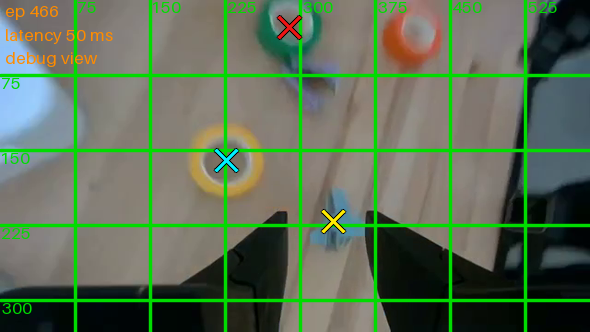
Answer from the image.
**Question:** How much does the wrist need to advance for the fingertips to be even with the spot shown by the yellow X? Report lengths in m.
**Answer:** 0.127

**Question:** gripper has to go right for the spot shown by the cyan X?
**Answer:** No

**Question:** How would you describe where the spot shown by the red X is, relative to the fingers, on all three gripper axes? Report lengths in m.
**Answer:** 0.019 left, 0.086 up, 0.220 forward

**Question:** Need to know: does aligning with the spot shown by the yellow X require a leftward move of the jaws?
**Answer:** No

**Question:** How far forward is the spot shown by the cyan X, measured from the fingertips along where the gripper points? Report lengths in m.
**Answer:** 0.164

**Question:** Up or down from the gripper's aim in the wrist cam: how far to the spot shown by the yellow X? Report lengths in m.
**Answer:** 0.074 down

